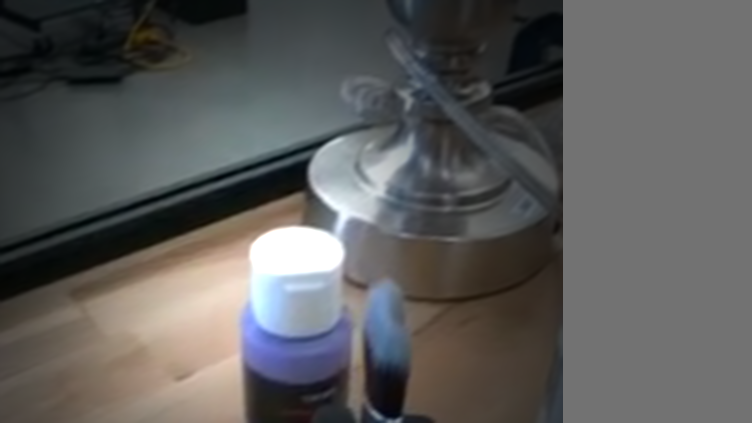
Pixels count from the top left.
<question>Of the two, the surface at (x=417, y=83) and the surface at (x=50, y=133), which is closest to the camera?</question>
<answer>The surface at (x=417, y=83).</answer>
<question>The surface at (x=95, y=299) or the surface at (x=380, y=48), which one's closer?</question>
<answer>The surface at (x=95, y=299).</answer>
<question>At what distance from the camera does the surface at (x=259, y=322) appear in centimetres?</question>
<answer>About 23.2 cm.</answer>
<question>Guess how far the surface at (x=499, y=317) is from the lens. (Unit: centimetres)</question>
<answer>About 36.2 cm.</answer>
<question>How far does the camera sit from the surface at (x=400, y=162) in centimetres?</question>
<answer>About 38.7 cm.</answer>
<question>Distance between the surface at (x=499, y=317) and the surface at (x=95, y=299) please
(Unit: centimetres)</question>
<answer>About 18.7 cm.</answer>
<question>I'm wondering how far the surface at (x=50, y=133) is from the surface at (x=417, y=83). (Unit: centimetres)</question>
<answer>About 226.5 cm.</answer>
